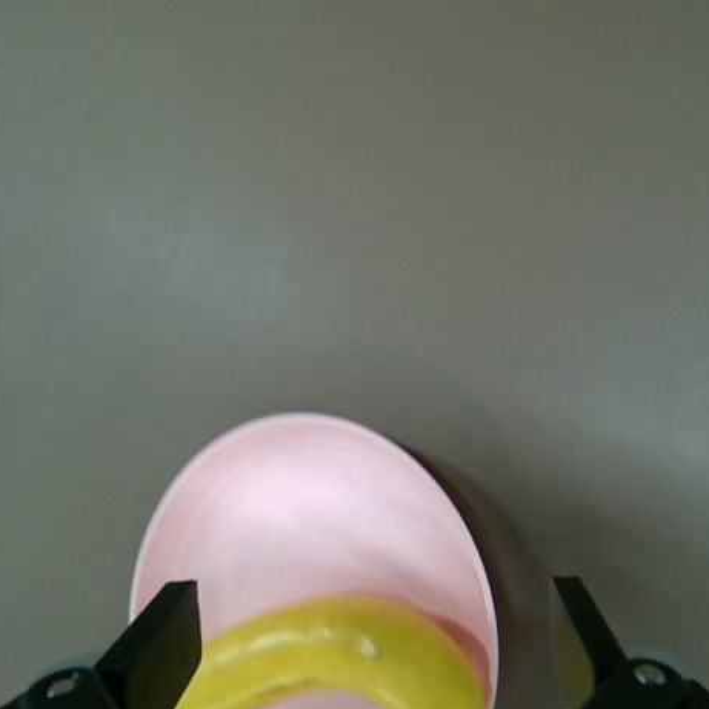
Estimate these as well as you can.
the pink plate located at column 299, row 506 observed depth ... 30 centimeters
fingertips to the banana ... 8 centimeters
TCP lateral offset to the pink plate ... 5 centimeters left
